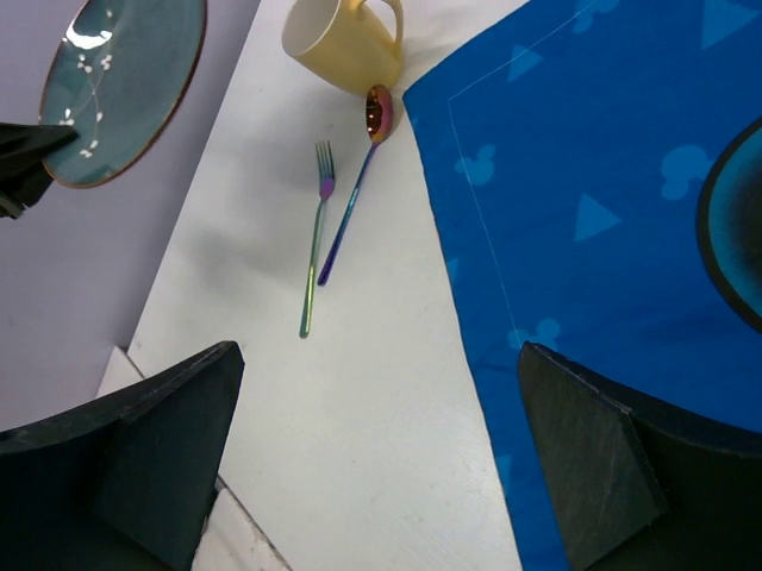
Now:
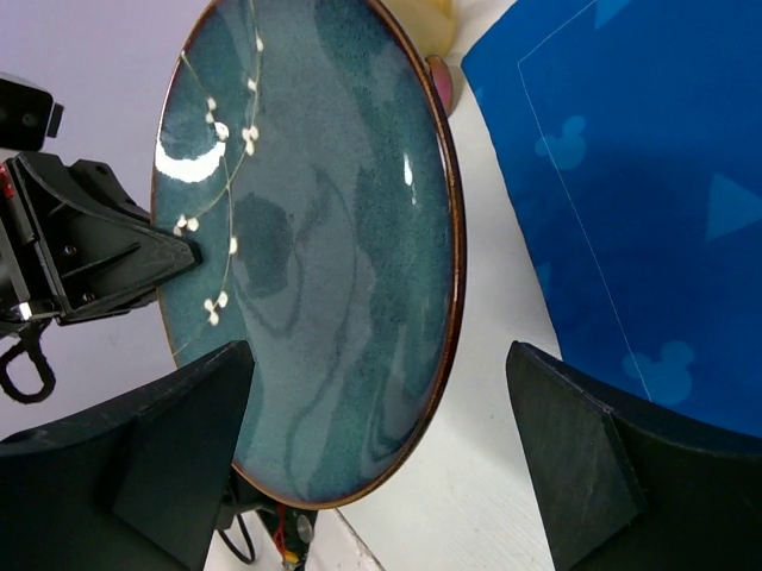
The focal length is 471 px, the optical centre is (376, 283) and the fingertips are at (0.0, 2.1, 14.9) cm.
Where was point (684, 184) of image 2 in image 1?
[562, 200]
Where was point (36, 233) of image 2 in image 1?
out of view
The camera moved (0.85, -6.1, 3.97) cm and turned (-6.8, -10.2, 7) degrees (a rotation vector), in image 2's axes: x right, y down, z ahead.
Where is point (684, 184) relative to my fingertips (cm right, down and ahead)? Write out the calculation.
Match in image 1: (562, 200)
Lens distortion: small
Without the rotation = (562, 200) rotated by (6.8, 10.2, -7) degrees = (659, 99)
Parallax in y = 99 - 184 = -85 px
Pixels from centre = 99 - 283 = -184 px
Depth = (focal length × move down - pixels from centre × move ahead) / parallax = (471 × (-6.1) - (-184) × 3.97) / (-85) = (-2873.1 - (-730.48)) / (-85) = -2142.62 / (-85) = 25.2 cm
Right of the camera ≈ 16.7 cm
Down from the camera ≈ -5.4 cm
From the fingertips = (right, down, depth) - fingertips = (16.7, -5.4, 25.2) - (0.0, 2.1, 14.9) = (16.7, -7.5, 10.3) cm
Between the fingers? no
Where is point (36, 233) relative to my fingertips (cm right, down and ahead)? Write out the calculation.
Match in image 1: out of view, so can't triangulate
Depth by eye ≈ 25.4 cm
Right of the camera ≈ -18.7 cm
Down from the camera ≈ -2.8 cm
From the fingertips = (right, down, depth) - fingertips = (-18.7, -2.8, 25.4) - (0.0, 2.1, 14.9) = (-18.7, -4.9, 10.5) cm
Between the fingers? no
